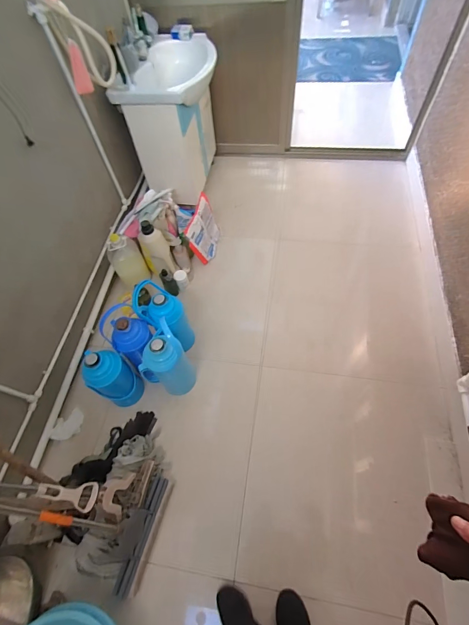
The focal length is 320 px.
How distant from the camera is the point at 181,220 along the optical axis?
1710mm

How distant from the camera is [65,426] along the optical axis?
1.322 meters

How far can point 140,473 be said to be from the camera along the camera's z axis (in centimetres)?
116.0

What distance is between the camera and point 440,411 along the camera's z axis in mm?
1275

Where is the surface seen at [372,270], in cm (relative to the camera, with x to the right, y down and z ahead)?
(106.6, -32.7, 249.4)

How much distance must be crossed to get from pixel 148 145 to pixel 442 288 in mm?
1560

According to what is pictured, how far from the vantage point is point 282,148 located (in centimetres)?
207.4

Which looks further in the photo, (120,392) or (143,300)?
(143,300)

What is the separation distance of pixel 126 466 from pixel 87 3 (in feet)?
5.936

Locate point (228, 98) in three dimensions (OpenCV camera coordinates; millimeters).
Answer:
(-40, -1257, 1885)

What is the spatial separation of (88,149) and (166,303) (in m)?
0.830

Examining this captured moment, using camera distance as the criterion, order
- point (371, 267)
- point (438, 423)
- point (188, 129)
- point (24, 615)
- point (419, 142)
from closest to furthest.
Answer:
point (24, 615), point (438, 423), point (188, 129), point (419, 142), point (371, 267)

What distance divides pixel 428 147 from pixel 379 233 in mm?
626

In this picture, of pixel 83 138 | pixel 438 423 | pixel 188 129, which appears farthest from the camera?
pixel 188 129

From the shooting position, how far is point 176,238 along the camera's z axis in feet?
5.303

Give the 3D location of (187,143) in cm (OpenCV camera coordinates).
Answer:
(-24.1, -85.0, 161.3)

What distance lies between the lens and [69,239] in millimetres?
1423

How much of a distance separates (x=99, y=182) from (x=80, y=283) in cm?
50.7

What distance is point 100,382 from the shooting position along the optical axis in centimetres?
115.5

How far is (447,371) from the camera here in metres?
1.307

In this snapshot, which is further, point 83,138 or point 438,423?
point 83,138

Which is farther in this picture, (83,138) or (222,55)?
(222,55)

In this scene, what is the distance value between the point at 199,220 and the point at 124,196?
1.492 ft
